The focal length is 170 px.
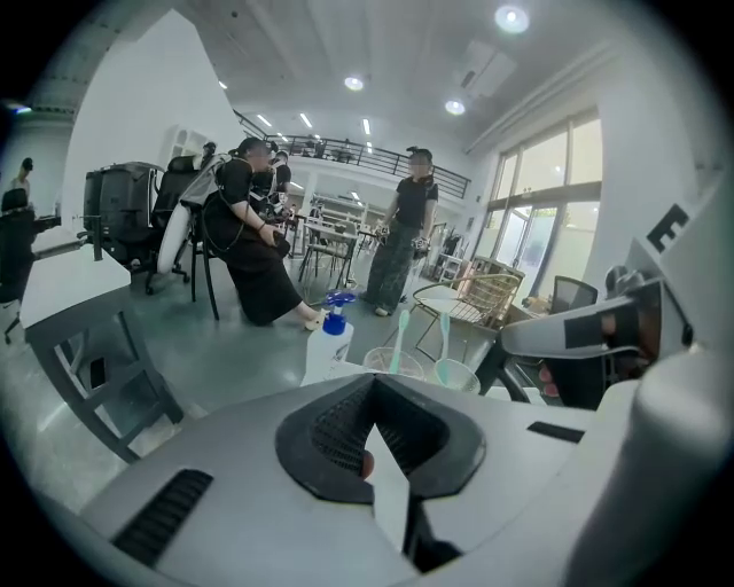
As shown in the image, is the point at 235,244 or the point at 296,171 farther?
the point at 296,171

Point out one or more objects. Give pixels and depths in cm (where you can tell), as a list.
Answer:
- brushes (399, 336)
- cups (388, 362): 27.1 cm

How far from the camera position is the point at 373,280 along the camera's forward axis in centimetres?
180.8

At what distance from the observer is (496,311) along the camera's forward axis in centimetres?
201.2

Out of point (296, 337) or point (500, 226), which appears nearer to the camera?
point (296, 337)

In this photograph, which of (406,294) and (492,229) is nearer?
(406,294)

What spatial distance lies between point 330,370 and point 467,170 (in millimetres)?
7088

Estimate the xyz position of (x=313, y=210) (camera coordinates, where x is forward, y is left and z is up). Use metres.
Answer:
(5.461, 1.959, 2.771)

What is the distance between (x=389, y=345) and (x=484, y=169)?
6.244m

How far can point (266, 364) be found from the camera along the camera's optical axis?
0.766m

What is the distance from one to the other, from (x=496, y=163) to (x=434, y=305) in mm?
6003

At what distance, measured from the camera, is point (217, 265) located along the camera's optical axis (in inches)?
63.89

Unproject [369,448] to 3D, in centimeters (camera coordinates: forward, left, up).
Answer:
(18.4, 0.1, -21.2)

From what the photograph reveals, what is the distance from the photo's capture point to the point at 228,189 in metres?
0.713

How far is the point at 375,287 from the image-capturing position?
1.807m

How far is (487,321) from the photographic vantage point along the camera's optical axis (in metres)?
2.061

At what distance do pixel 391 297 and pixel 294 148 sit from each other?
6.603 m

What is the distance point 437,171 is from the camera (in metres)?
4.901
